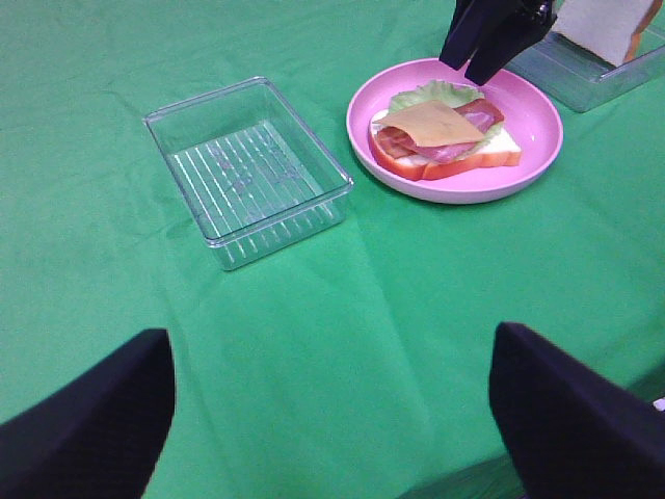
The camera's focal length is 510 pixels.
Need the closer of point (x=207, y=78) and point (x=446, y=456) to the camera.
point (x=446, y=456)
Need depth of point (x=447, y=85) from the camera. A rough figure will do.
roughly 55cm
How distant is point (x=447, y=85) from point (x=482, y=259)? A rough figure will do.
roughly 21cm
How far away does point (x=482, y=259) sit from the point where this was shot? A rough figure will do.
roughly 44cm
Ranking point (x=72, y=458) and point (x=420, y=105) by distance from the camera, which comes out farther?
point (x=420, y=105)
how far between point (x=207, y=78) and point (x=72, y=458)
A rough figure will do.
roughly 61cm
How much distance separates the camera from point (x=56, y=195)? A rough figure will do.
roughly 50cm
